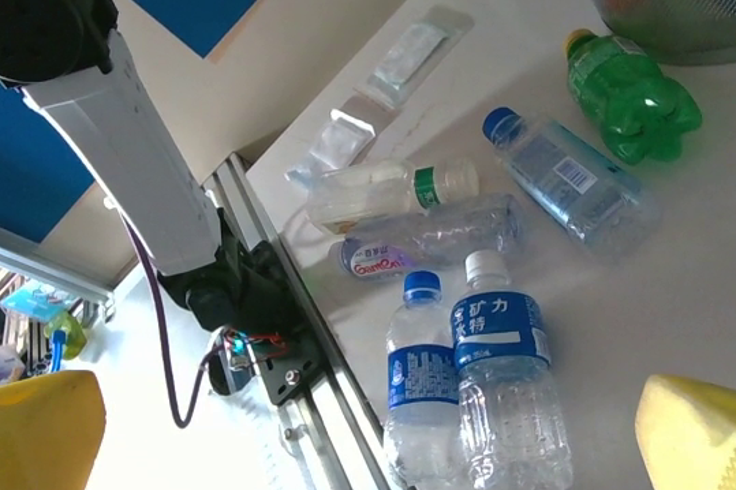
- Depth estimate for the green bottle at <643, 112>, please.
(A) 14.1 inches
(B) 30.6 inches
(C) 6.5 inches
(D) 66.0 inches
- A
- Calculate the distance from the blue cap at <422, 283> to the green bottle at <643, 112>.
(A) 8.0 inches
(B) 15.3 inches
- A
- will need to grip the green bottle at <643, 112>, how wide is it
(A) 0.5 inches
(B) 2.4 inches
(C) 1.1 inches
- B
